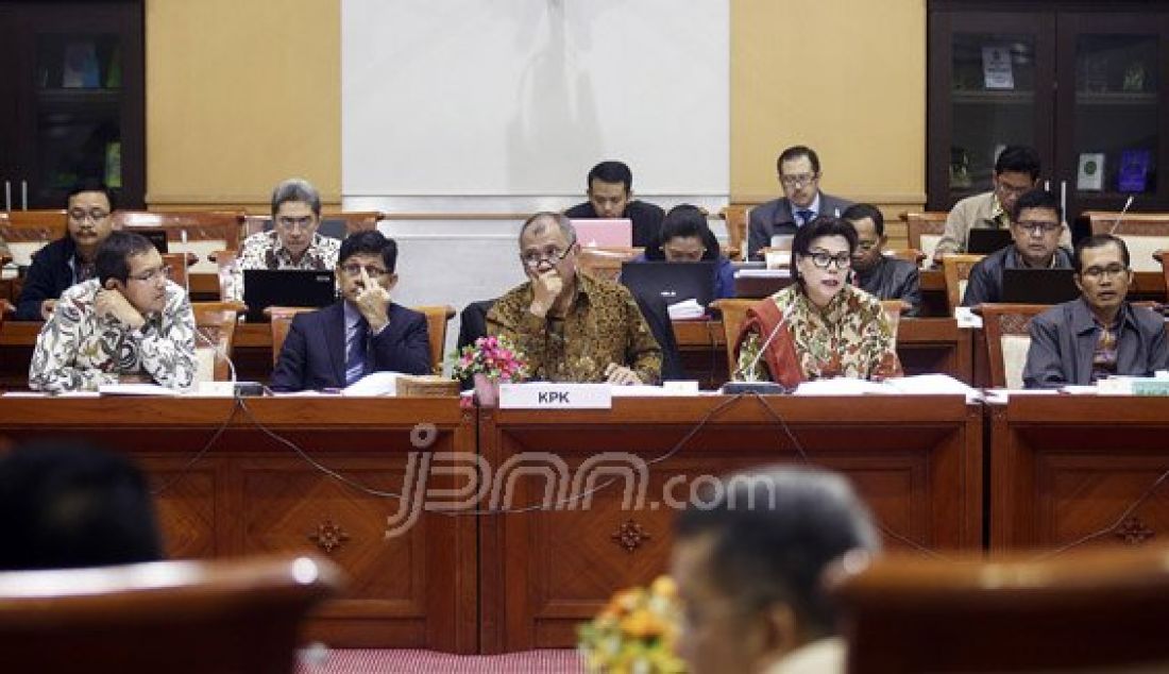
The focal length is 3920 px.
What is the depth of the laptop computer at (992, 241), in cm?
1601.0
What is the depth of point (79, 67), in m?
20.189
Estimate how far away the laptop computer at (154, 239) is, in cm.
1543.8
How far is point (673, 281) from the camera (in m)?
13.552
